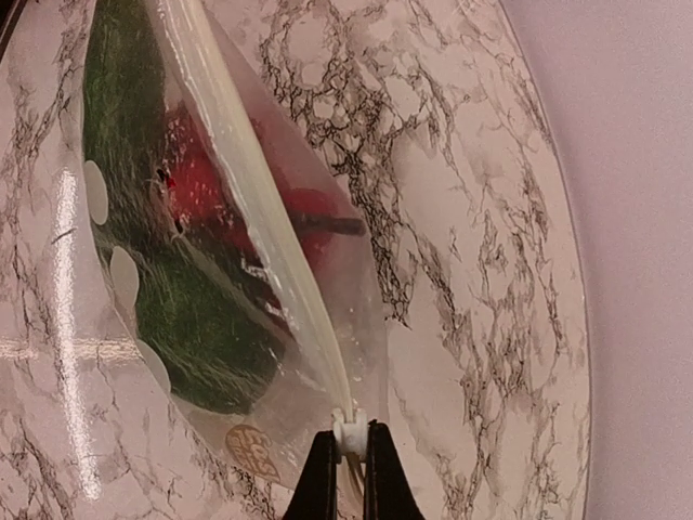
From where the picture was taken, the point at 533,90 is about 470 mm away.
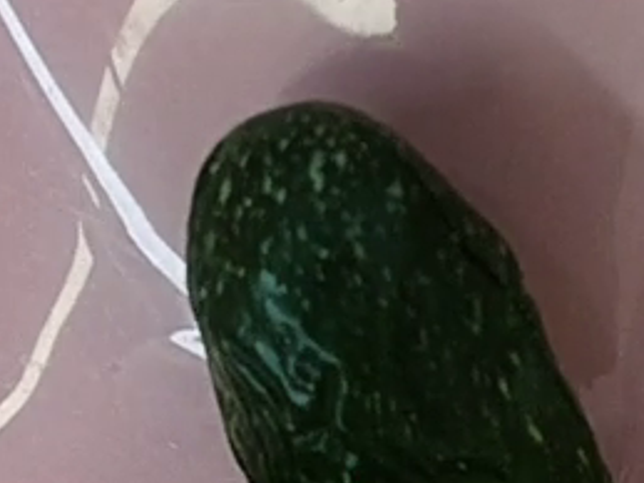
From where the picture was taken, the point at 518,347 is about 81 mm away.
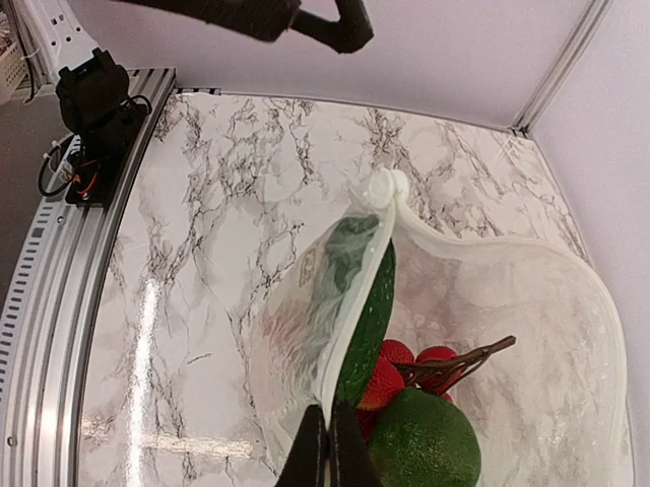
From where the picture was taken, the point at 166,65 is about 553 mm away.
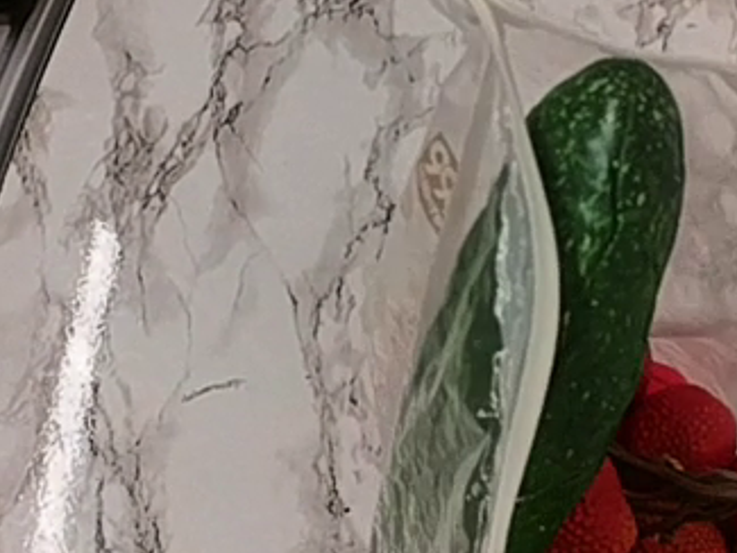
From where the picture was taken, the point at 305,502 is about 304 mm away.
